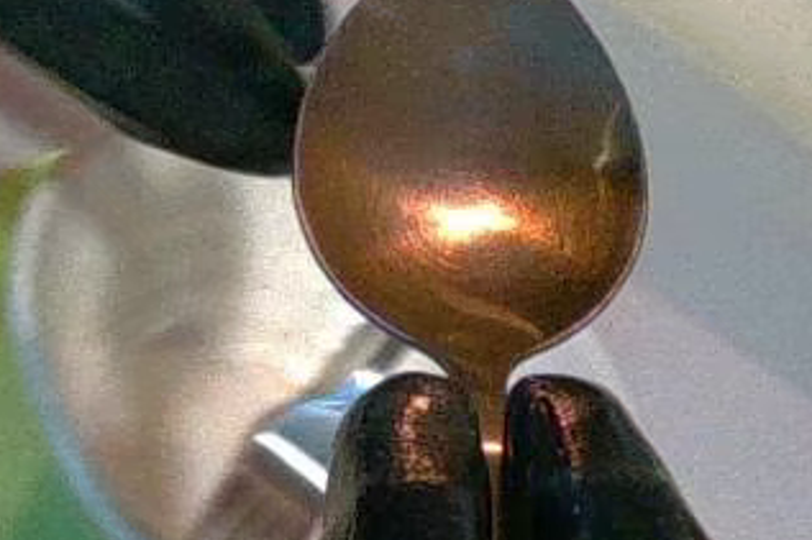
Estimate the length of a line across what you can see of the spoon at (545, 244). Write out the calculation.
True span ≈ 3.6 cm
Opposite edges: (383, 326), (644, 196)
Span in the image = √((644 - 383)² + (326 - 196)²) = 292 px
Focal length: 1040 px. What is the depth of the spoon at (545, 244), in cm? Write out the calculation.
Distance = focal length × true span / span in the image = 1040 × 3.6 / 292 = 12.8 cm
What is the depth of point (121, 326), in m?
0.232
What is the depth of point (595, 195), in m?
0.122
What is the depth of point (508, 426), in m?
0.100
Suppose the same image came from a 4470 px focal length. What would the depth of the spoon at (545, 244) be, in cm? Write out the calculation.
Distance = focal length × true span / span in the image = 4470 × 3.6 / 292 = 55.1 cm
